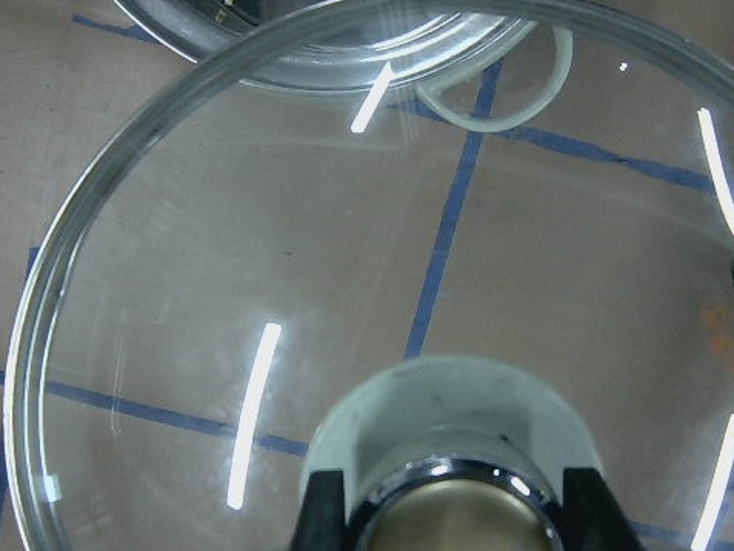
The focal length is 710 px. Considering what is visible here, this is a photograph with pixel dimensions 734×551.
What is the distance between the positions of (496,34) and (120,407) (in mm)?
292

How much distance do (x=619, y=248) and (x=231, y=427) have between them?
26.5cm

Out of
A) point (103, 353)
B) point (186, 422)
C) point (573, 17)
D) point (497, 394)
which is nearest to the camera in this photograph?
point (497, 394)

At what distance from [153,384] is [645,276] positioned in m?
0.308

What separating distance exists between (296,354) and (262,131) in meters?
0.141

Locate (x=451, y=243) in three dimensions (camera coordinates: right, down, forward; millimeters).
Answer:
(53, -20, 446)

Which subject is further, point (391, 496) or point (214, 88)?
point (214, 88)

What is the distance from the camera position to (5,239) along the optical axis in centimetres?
45.7

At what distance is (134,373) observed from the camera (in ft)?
1.367

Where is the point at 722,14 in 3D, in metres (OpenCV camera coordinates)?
(0.211, -0.155, 0.405)

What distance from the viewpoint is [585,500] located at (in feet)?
0.448

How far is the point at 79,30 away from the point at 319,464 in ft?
1.168

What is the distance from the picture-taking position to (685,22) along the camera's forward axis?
407mm

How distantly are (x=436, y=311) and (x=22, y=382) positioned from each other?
29.4 centimetres

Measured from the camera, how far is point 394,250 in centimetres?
44.2

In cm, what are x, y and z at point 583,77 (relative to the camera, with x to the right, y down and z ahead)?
(13.1, -11.9, 41.9)

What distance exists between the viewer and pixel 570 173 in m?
0.433

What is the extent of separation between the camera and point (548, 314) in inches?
17.91

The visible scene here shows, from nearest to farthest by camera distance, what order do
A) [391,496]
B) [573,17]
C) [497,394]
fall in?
[391,496] < [497,394] < [573,17]

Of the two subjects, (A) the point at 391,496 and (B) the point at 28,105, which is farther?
(B) the point at 28,105

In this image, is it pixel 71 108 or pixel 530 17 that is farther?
pixel 71 108

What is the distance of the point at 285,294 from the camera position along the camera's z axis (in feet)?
1.419

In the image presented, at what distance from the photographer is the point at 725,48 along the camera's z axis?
409mm
